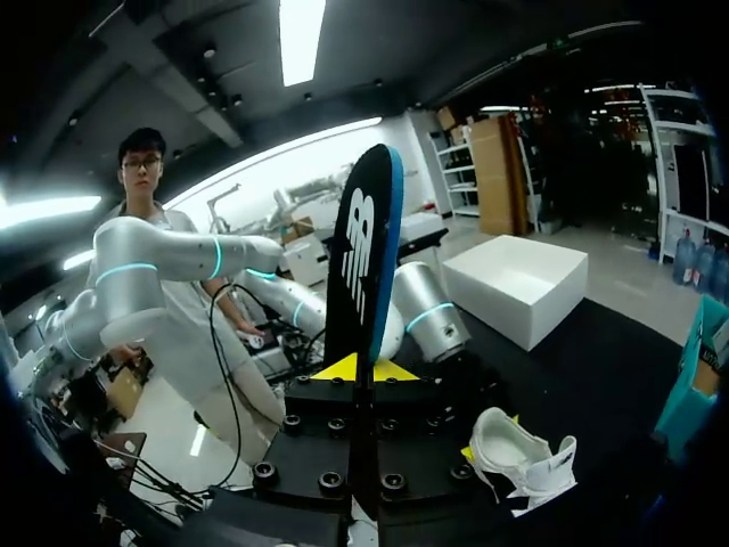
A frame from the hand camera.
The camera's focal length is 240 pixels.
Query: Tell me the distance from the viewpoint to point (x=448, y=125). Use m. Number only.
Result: 4.046
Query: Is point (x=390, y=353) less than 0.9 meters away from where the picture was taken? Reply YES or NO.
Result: YES
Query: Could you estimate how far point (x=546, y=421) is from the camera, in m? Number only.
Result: 0.283
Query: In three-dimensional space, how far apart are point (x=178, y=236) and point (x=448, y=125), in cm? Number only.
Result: 505.5
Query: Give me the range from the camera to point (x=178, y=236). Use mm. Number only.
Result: 354
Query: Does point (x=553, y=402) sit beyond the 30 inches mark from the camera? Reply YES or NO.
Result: NO
